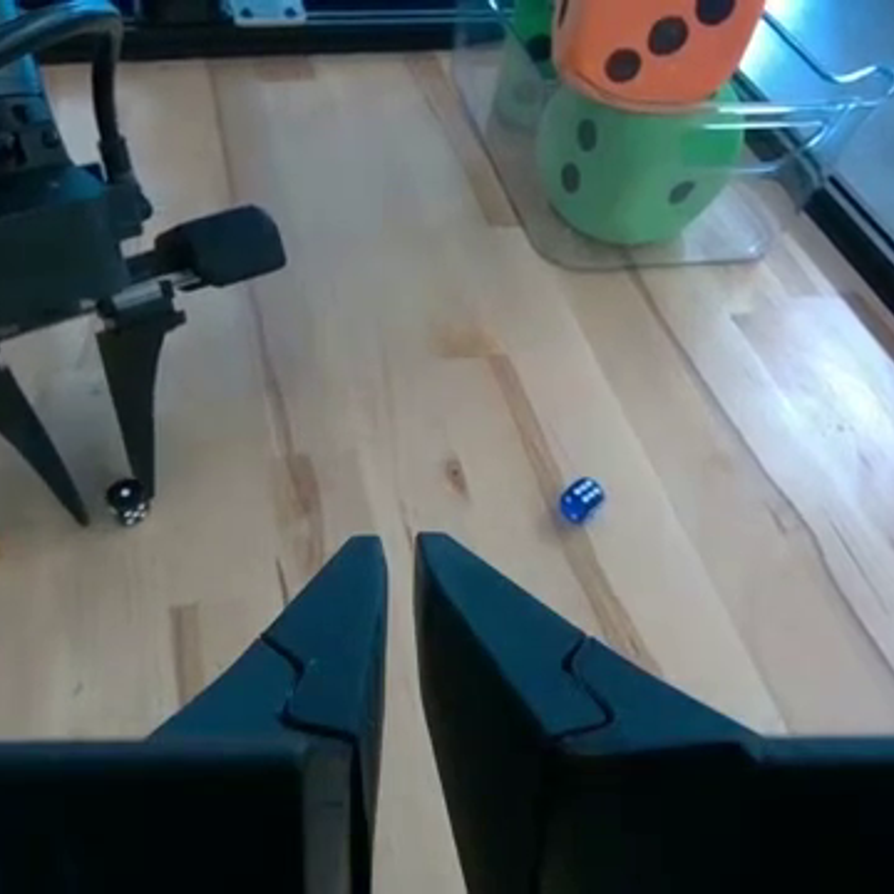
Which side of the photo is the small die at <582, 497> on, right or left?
right
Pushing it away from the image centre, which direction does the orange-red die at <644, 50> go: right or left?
right
